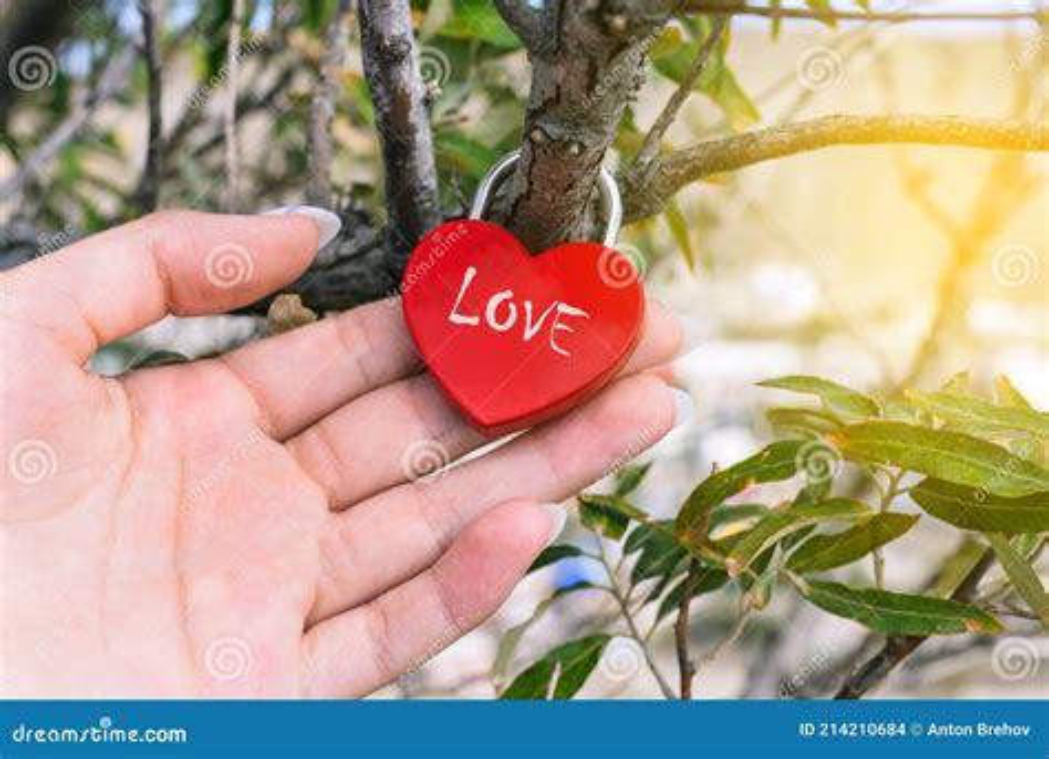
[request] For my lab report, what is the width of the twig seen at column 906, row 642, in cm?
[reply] 0.4 centimetres.
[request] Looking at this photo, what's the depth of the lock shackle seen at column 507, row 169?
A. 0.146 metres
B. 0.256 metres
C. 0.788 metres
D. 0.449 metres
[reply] D.
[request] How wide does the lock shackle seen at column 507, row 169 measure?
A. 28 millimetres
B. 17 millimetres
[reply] A.
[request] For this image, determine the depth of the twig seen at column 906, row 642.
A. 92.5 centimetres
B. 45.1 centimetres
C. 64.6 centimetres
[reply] B.
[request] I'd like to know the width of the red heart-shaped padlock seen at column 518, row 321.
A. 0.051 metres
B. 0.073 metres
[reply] A.
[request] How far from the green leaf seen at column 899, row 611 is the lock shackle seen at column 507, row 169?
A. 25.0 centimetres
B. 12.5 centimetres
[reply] B.
